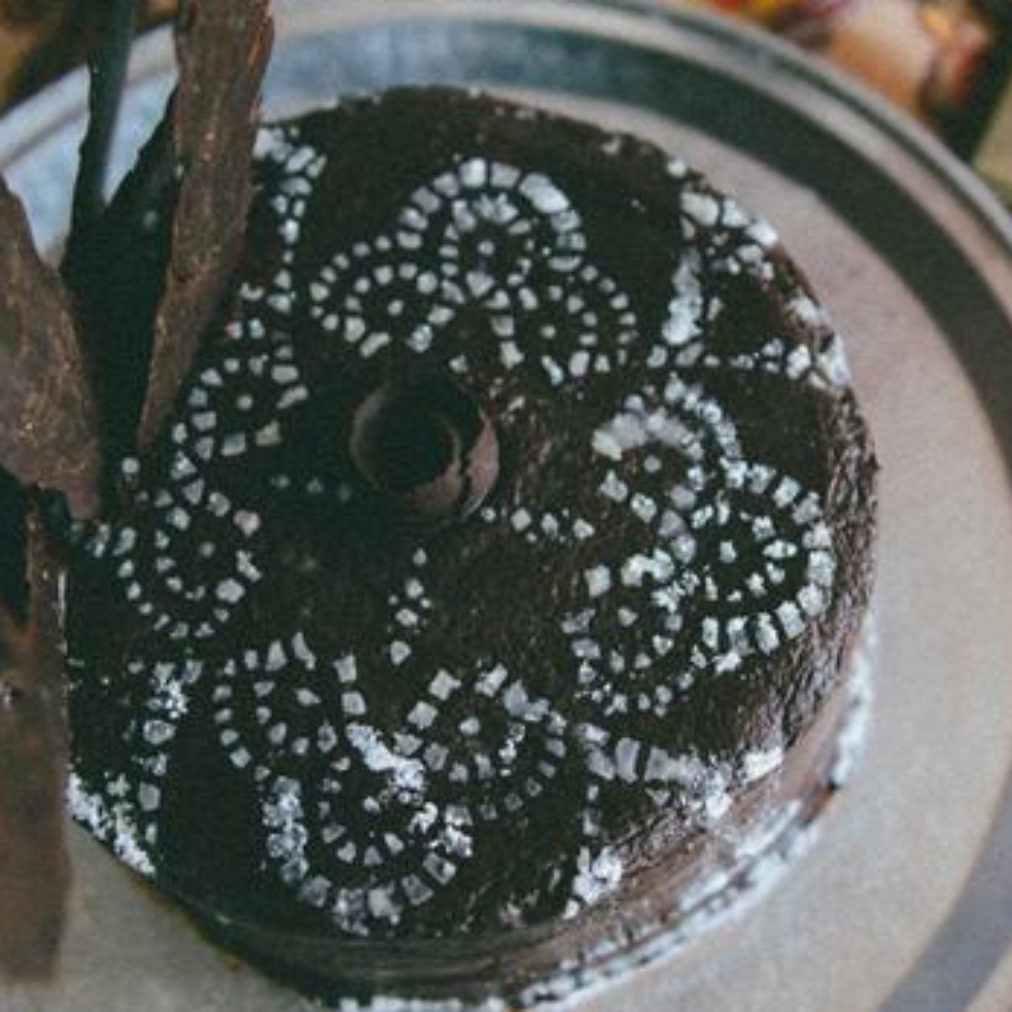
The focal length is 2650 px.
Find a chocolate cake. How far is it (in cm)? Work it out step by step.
Location: (476, 564)
Edge pixels: (328, 993), (625, 135)
Span in the image = √((625 - 328)² + (993 - 135)²) = 908 px
Actual span ≈ 17.8 cm
Depth = focal length × actual span / span in the image = 2650 × 17.8 / 908 = 51.9 cm
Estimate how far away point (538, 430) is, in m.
0.529
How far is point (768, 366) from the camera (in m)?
0.539
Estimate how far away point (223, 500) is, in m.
0.522
